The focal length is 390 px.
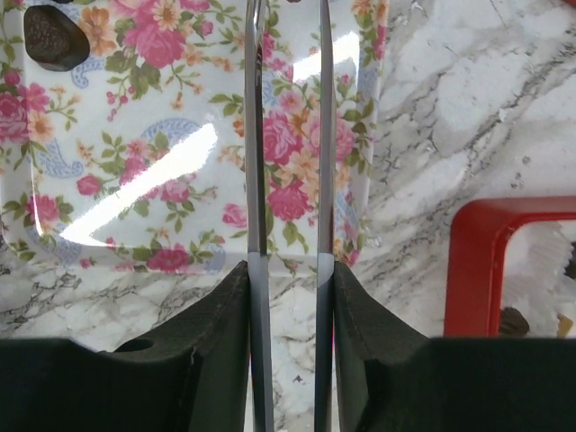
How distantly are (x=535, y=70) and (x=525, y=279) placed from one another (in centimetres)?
14.3

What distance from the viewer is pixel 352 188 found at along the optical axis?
0.823ft

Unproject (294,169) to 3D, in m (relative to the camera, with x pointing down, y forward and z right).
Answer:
(-0.029, 0.249, 0.005)

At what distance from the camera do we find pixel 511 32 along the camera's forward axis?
243mm

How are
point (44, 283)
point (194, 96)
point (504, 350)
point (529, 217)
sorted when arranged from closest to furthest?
1. point (504, 350)
2. point (529, 217)
3. point (194, 96)
4. point (44, 283)

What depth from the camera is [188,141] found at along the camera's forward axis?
0.241 meters

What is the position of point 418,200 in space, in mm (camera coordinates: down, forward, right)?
(-11, 262, 90)

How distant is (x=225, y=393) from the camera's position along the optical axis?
0.258 feet

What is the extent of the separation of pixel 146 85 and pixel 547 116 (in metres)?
0.262

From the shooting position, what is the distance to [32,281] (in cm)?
25.6

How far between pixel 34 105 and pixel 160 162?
7.6 cm

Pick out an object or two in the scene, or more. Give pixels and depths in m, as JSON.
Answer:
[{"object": "tray", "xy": [152, 180], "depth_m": 0.245}]

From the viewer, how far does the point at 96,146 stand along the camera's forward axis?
23.9cm

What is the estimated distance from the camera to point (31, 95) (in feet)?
0.760

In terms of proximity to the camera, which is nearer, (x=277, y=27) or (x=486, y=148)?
(x=277, y=27)

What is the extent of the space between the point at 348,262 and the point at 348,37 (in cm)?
13.9

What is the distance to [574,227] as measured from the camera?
10.38 inches

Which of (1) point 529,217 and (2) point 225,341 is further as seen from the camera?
(1) point 529,217
